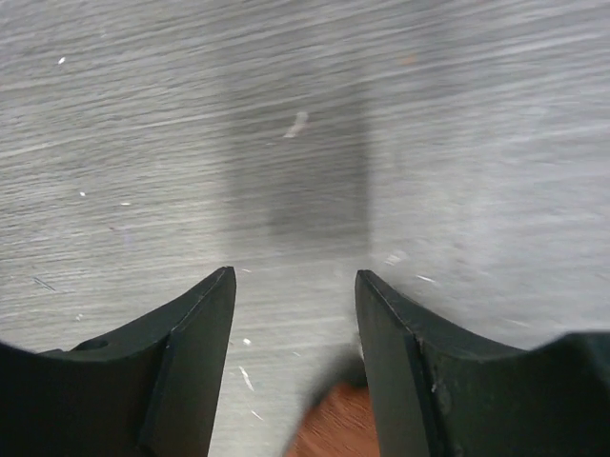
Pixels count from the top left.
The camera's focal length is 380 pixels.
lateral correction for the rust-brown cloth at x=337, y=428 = right
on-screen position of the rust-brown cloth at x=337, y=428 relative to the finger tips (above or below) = below
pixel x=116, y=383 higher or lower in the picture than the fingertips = lower
